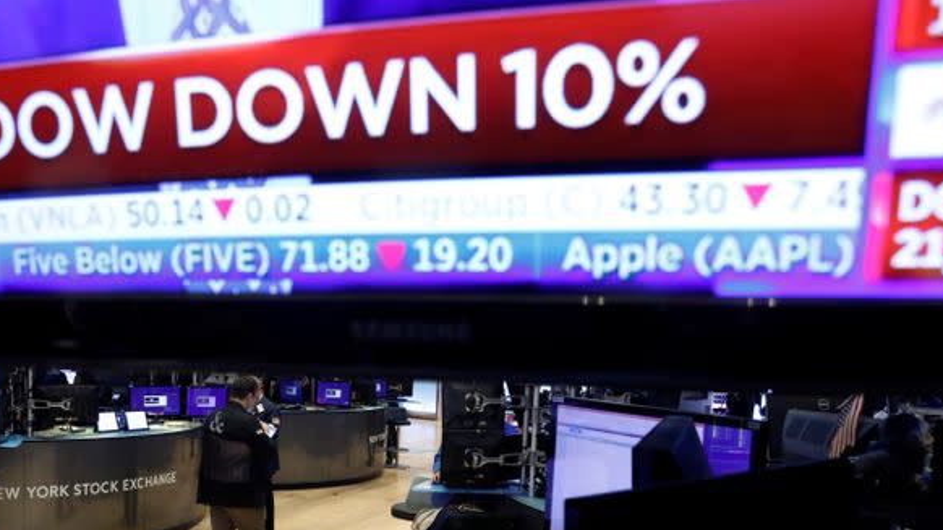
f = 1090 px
The flat screen monitor at pixel (614, 443) sits 236 centimetres from the camera.
